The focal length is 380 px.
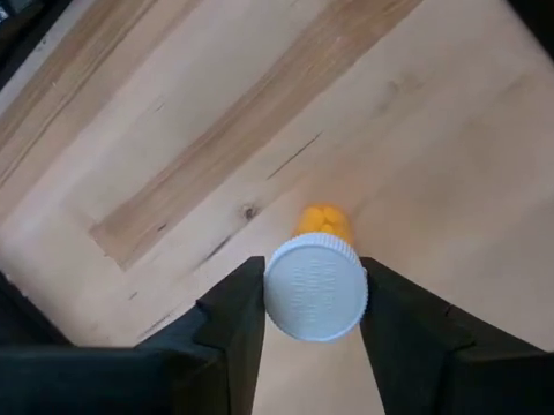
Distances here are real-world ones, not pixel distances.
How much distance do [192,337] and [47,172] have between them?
14.0cm

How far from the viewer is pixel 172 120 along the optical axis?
0.498ft

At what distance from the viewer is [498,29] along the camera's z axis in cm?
12.8

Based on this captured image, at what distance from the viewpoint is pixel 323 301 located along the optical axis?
89mm

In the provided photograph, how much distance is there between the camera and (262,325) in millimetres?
92

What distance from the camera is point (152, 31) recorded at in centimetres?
14.5

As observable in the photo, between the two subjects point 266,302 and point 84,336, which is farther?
point 84,336

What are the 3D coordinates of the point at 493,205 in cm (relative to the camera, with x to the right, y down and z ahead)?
(8.3, -0.1, 14.1)

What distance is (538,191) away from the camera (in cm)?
13.7

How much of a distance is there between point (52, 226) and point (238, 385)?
0.471 ft

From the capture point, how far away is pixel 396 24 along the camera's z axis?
133mm

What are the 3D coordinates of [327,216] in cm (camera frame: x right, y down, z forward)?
(1.9, 0.3, 14.1)

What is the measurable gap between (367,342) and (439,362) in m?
0.03

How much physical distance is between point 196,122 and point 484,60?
10.9cm

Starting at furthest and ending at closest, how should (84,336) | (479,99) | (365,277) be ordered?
(84,336) → (479,99) → (365,277)

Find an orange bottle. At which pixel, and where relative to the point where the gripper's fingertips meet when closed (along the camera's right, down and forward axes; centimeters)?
[314,283], offset (-0.3, -0.2, -2.0)

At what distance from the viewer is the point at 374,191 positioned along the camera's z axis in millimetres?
147

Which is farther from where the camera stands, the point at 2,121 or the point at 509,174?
the point at 2,121
